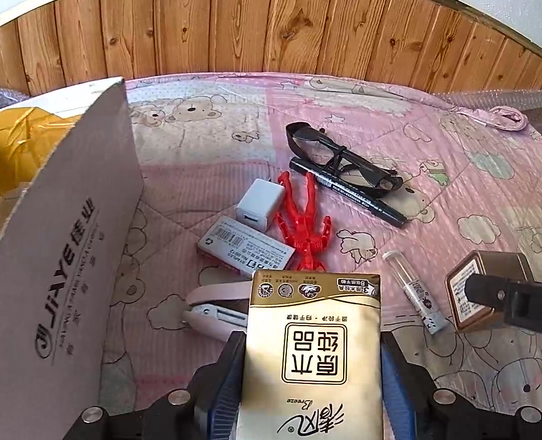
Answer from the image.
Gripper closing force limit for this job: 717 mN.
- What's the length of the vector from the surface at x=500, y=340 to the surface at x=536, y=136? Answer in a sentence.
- The vector from the surface at x=500, y=340 to the surface at x=536, y=136 has a length of 23 inches.
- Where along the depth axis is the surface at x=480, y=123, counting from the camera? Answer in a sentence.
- From where the picture was taken, the surface at x=480, y=123 is about 20 inches away.
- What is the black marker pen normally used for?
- Writing or marking things
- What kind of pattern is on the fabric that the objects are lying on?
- The fabric has cartoon animals and cloud-like shapes printed on it.
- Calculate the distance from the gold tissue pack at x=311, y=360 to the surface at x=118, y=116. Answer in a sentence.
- The 3D distance between the gold tissue pack at x=311, y=360 and the surface at x=118, y=116 comes to 9 inches.
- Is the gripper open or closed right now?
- The gripper is open partway, with its fingers on either side of the gold pack.
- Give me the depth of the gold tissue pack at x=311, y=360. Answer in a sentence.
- Along the camera's viewing axis, the gold tissue pack at x=311, y=360 is 4 inches out.
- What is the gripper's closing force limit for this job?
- 717 mN
